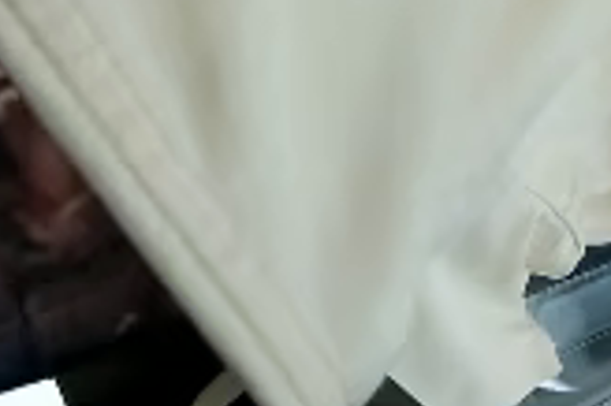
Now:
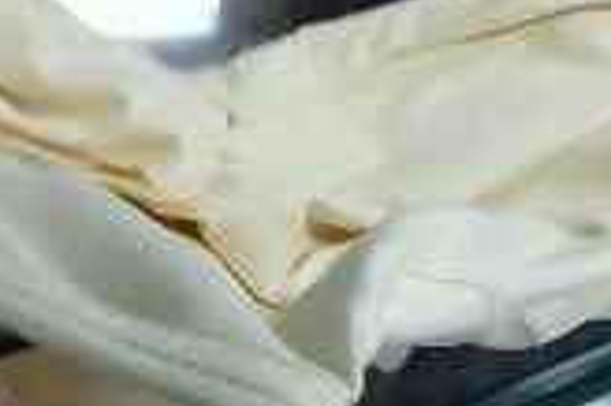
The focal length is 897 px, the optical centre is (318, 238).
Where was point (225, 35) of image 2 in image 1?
out of view
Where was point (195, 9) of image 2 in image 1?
out of view
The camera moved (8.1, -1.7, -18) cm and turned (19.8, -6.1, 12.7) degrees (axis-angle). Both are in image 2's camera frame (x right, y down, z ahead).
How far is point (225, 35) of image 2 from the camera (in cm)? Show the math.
Same point in image 1: out of view, so can't triangulate
Depth ≈ 42.7 cm
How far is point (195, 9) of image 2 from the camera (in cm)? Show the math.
Same point in image 1: out of view, so can't triangulate
Depth ≈ 41.8 cm
